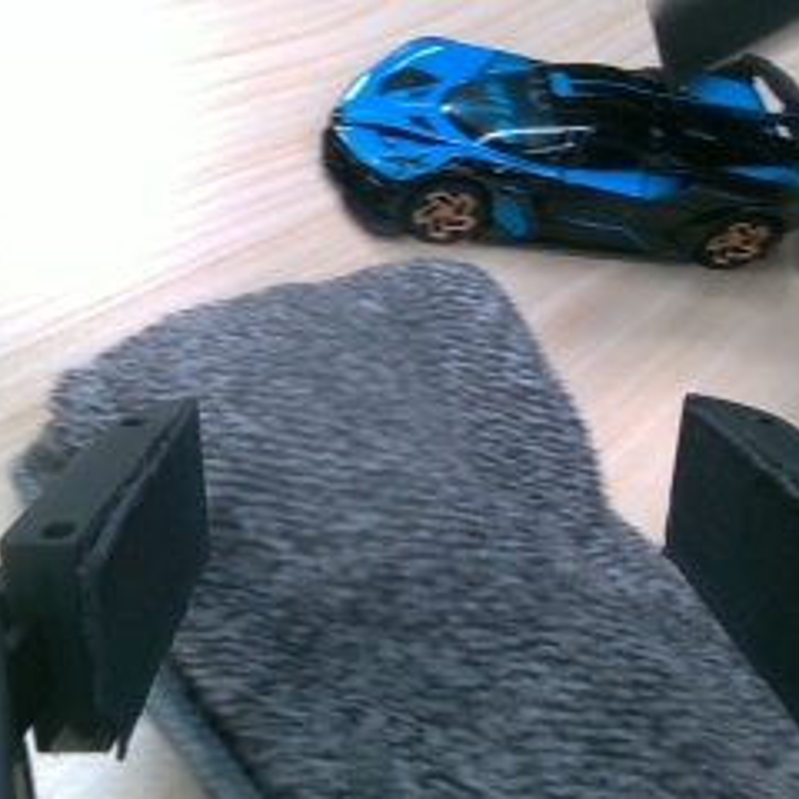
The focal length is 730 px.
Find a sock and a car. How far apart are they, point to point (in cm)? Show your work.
Sock: pixel (411, 497), depth ≈ 13.4 cm
Car: pixel (574, 148), depth ≈ 19.9 cm
Offset in the image plane ≈ 10.0 cm
Depth offset = 19.9 - 13.4 = 6.5 cm
Distance = √(offset in the image plane² + depth offset²) = √(10.0² + 6.5²) = 11.9 cm
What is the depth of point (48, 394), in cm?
15.9
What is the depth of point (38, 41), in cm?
22.9
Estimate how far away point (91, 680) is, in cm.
6.7
